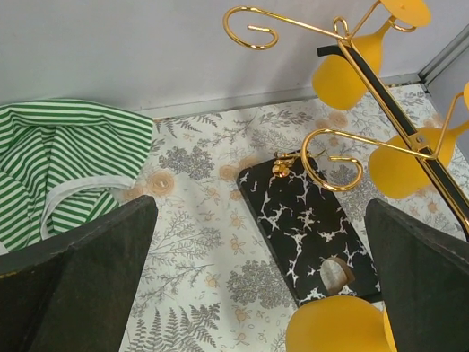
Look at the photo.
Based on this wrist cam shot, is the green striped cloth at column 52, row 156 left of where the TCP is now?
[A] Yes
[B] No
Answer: A
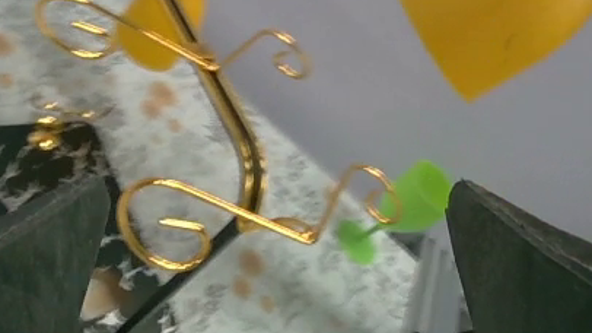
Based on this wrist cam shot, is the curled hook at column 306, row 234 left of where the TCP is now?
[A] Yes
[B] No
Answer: B
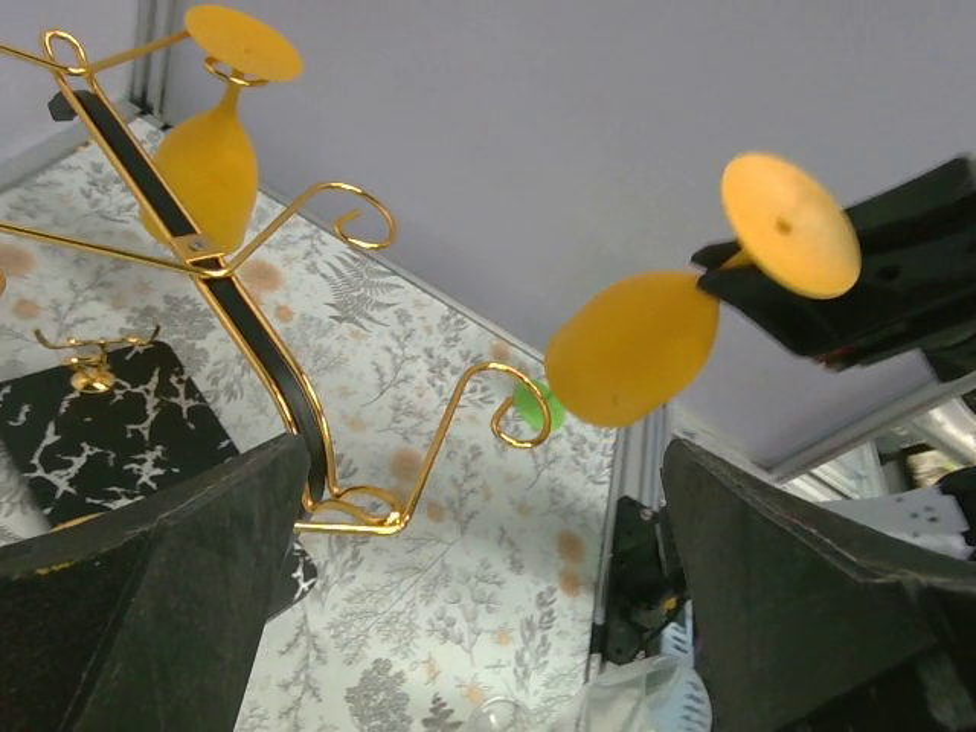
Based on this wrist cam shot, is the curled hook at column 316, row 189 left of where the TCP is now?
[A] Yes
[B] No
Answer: A
